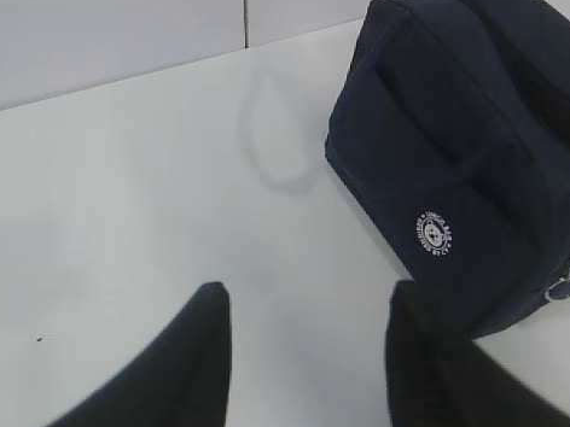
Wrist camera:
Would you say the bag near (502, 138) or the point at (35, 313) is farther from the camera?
the point at (35, 313)
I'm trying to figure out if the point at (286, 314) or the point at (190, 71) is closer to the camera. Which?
the point at (286, 314)
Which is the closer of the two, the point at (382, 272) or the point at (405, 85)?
the point at (405, 85)
